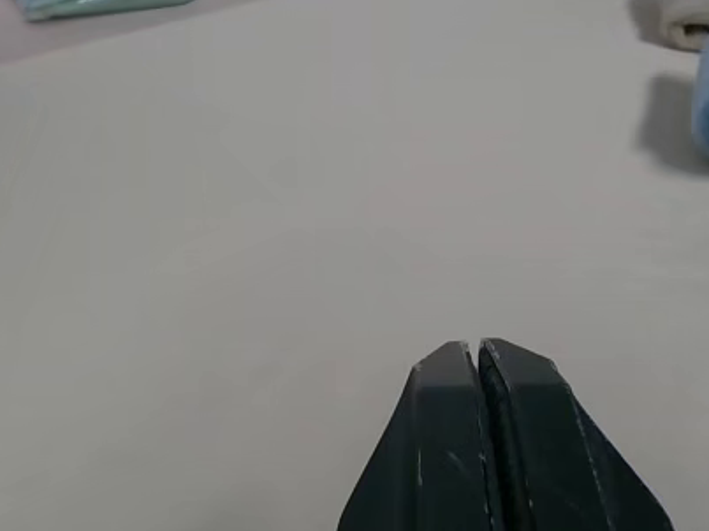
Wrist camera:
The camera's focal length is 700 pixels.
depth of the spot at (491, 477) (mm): 66
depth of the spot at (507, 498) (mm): 64
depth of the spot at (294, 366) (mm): 197
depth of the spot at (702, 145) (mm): 318
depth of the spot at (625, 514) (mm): 61
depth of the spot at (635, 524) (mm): 60
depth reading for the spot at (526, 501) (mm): 61
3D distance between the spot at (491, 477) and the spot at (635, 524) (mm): 14
